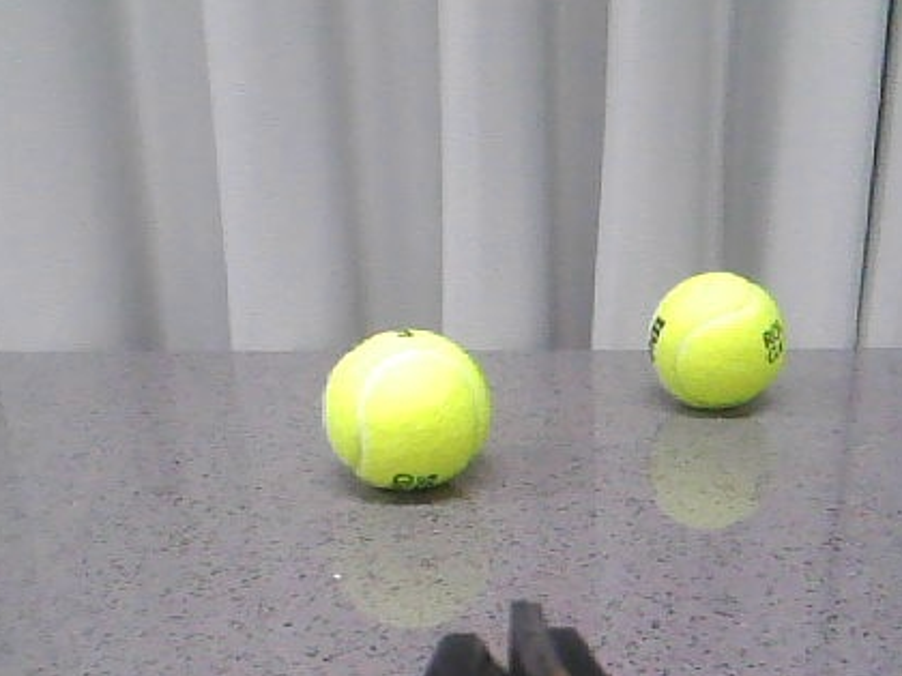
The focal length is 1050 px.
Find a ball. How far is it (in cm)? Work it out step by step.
Pixel: (720, 325)
Edges: (649, 341), (784, 341)
Apparent size = 784 - 649 = 135 px
Real size ≈ 6.8 cm
Distance = focal length · real size / apparent size = 1050 · 6.8 / 135 = 52.9 cm
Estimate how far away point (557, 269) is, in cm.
68.0
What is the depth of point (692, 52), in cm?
62.0
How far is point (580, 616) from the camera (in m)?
0.351
